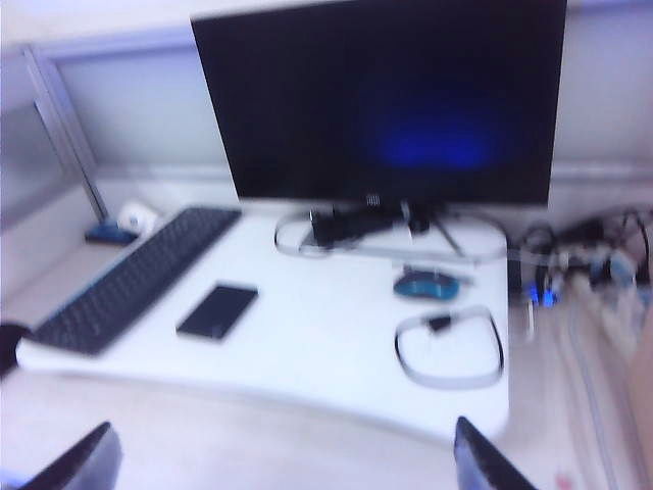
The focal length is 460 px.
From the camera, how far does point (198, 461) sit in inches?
22.86

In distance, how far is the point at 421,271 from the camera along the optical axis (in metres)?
0.71

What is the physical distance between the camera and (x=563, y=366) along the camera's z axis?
0.63 meters

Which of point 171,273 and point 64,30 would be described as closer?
point 171,273

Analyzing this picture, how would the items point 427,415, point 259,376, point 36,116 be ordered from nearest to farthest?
point 427,415 → point 259,376 → point 36,116

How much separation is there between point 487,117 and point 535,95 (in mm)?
66

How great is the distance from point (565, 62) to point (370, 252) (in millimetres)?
425

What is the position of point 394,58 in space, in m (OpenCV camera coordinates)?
(0.087, -0.260, 0.656)

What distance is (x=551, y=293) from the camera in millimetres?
740

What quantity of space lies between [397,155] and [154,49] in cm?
53.5

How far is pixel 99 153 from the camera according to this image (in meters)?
1.10

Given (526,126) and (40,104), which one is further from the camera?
(40,104)

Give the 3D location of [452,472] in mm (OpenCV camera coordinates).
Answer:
(135, 258, 526)

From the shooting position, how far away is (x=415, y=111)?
0.69 meters

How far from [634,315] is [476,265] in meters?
0.22

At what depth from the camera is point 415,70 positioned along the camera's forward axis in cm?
65.5

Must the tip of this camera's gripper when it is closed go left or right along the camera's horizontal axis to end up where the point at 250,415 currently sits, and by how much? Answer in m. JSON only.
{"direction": "left", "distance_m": 0.102}

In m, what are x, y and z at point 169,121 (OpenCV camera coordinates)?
(-0.346, -0.259, 0.992)

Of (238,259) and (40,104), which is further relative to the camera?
(40,104)

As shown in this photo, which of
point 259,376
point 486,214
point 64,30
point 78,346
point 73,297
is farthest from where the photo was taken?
point 64,30

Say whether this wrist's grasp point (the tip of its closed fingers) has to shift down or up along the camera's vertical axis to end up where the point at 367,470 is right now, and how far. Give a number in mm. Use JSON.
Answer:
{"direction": "down", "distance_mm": 226}

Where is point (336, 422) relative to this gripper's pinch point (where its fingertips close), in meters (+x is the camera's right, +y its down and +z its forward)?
(0.014, 0.194, 0.507)

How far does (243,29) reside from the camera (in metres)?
0.71

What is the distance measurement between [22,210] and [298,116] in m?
0.65

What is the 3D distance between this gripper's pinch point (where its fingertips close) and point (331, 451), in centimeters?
51.9

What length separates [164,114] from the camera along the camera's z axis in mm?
986
